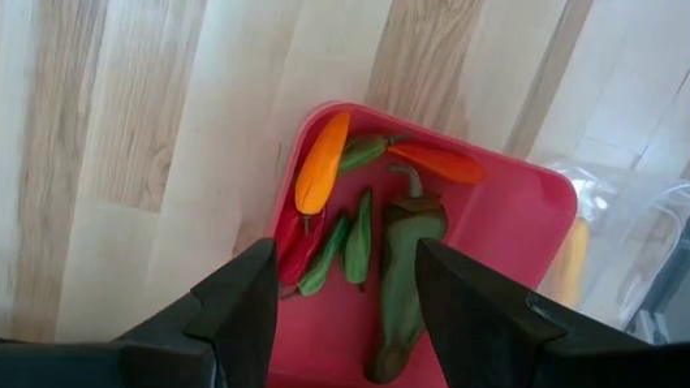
quick one: in the image, would the chilli peppers located at (320, 164) go down or up to get to the red basket located at (513, 227)? -> Down
The red basket located at (513, 227) is the target. Which way does the chilli peppers located at (320, 164) have to move in the image to reach it, right or left? -> Right
Is the chilli peppers located at (320, 164) thinner than 38 millimetres in width? -> Yes
